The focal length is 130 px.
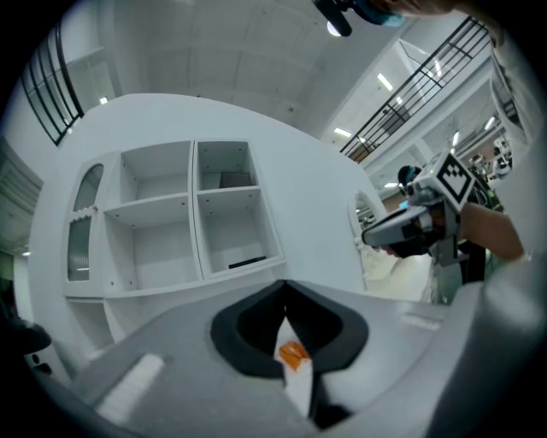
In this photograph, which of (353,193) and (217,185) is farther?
(353,193)

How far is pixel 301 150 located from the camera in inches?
46.94

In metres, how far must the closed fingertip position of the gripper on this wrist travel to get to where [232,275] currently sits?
0.33

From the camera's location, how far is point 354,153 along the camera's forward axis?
133.39 inches

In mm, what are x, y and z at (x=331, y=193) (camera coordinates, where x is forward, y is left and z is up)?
(1107, -495, 223)

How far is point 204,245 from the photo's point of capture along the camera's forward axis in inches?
17.81

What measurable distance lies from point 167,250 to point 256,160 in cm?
63.5

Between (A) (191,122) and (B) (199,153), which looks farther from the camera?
(A) (191,122)

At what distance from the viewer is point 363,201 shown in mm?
1238

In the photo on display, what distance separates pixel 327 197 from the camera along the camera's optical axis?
1068 millimetres

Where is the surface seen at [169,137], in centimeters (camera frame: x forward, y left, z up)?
(71.5, 80.7, 61.4)

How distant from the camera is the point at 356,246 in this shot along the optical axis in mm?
990

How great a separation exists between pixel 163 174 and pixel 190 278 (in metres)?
0.62

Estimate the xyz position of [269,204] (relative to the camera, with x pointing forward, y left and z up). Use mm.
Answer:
(540, 29, 61)

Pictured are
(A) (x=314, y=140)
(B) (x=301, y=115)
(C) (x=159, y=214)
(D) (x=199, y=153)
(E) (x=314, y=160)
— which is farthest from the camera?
(B) (x=301, y=115)

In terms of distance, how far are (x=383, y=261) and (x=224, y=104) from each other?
2282 millimetres

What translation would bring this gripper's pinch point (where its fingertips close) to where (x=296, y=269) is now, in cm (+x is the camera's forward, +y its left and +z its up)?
(62.2, -10.9, -24.8)

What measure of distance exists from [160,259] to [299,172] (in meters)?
1.12

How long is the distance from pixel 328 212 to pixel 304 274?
530 mm

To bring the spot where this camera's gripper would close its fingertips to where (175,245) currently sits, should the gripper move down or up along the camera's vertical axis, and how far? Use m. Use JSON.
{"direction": "down", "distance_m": 0.080}

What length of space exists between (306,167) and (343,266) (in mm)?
890

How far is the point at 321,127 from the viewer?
3.19 m

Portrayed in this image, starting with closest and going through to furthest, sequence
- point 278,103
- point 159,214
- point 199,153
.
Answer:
point 159,214, point 199,153, point 278,103

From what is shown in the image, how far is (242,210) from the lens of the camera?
706mm

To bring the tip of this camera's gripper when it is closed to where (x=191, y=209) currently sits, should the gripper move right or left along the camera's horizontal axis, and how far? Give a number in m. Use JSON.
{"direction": "left", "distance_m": 0.317}

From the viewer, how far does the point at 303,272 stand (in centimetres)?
73.9
